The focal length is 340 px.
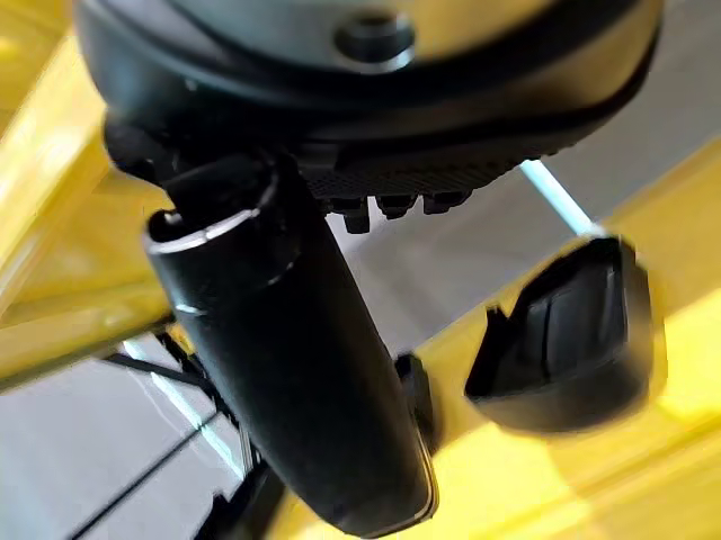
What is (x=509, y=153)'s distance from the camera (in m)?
0.061

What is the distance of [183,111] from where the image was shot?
0.050 m

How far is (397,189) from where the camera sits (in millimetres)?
73

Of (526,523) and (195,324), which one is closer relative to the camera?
(195,324)

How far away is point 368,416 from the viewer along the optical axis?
0.066m

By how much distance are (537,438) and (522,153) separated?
268 mm

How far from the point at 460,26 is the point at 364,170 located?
0.026 m

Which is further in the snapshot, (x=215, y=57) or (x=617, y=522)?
(x=617, y=522)

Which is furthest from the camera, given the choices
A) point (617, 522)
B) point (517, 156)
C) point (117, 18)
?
point (617, 522)

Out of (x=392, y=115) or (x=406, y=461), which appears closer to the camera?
(x=392, y=115)

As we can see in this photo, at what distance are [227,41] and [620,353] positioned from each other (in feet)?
0.886

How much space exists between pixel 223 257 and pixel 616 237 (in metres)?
0.431

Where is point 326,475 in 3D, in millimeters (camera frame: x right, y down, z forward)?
(-8, 41, 71)

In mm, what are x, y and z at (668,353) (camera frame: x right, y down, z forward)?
(214, 52, 241)

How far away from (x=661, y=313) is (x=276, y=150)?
0.343m

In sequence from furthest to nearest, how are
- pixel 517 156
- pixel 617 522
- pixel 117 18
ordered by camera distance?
pixel 617 522 → pixel 517 156 → pixel 117 18

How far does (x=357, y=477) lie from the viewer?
0.073 meters

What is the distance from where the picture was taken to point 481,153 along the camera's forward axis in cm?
6.0

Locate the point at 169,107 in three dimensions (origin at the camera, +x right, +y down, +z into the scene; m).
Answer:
(-0.028, -0.025, 0.050)

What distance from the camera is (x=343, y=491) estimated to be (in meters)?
0.074

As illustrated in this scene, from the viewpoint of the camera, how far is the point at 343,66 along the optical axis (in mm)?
46

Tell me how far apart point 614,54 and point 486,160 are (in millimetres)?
22

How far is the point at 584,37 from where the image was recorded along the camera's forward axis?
45 mm
